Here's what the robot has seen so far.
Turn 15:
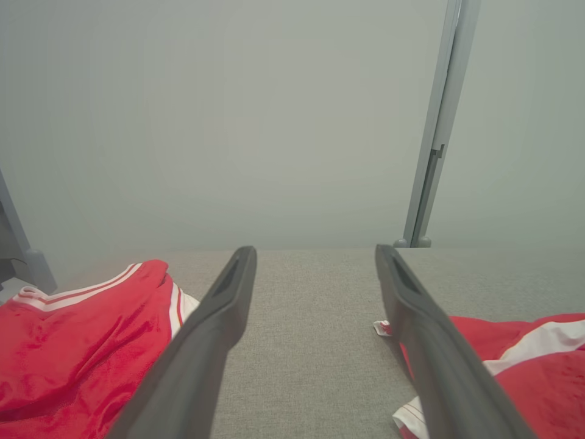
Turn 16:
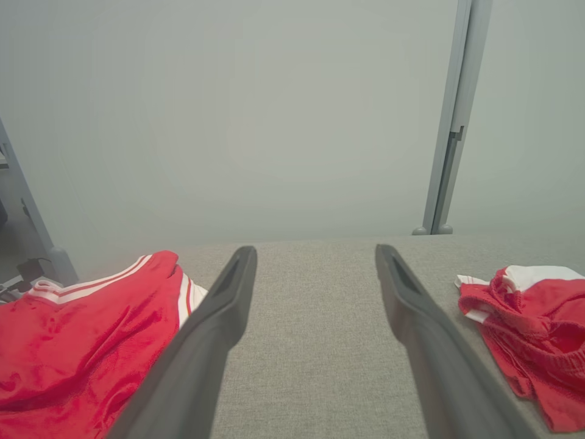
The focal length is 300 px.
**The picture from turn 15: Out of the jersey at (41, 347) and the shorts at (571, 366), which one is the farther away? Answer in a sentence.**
Of the jersey at (41, 347) and the shorts at (571, 366), the more distant from the viewpoint is the jersey.

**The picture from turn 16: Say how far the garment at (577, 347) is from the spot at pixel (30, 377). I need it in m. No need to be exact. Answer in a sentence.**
A string stretched from the garment at (577, 347) to the spot at pixel (30, 377) would measure 0.44 m.

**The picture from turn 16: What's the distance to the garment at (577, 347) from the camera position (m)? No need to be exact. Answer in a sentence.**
Seen from the camera, the garment at (577, 347) lies at a depth of 0.20 m.

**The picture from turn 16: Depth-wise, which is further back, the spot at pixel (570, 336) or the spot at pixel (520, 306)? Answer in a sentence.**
As for the spot at pixel (570, 336) and the spot at pixel (520, 306), the farther away is the spot at pixel (520, 306).

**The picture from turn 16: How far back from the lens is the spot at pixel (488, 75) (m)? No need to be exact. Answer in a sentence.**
Looking through the camera, the spot at pixel (488, 75) is about 0.63 m away.

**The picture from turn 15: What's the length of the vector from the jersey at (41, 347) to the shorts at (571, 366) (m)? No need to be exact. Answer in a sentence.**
The Euclidean distance from the jersey at (41, 347) to the shorts at (571, 366) measures 0.48 m.

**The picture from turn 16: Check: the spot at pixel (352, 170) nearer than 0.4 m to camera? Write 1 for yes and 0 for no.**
0

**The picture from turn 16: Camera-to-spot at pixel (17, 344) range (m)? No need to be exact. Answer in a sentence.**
Along the camera's viewing axis, the spot at pixel (17, 344) is 0.29 m out.

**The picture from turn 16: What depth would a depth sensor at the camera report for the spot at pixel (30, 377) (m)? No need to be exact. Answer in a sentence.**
From the lens, the spot at pixel (30, 377) is about 0.25 m away.

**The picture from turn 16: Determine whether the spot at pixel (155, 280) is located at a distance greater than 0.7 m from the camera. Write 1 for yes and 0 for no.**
0

